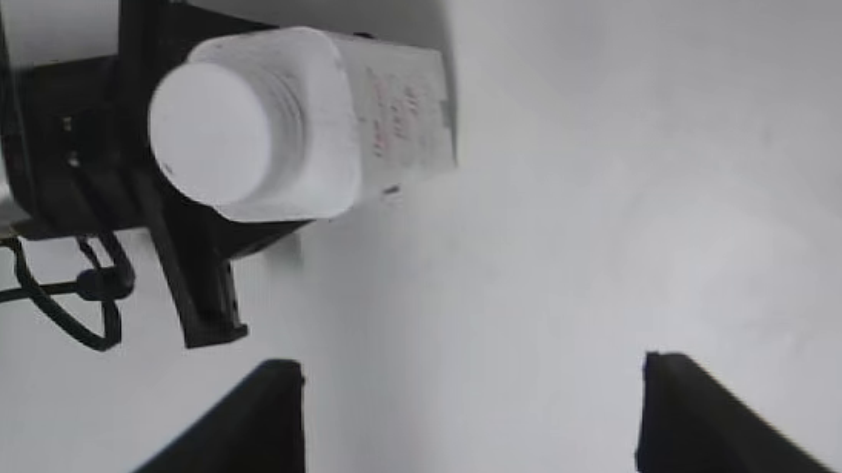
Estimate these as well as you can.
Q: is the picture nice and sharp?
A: no, it's fairly soft and grainy, and the lettering is too blurry to read clearly.
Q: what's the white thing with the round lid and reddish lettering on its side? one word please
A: bottle
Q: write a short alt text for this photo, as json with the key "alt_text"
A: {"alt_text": "a black robot gripper beside a white bottle with red print, over a plain pale surface"}
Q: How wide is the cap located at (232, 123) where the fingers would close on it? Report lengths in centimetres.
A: 4.0 cm
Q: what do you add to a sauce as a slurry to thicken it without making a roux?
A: cornstarch mixed with cold water
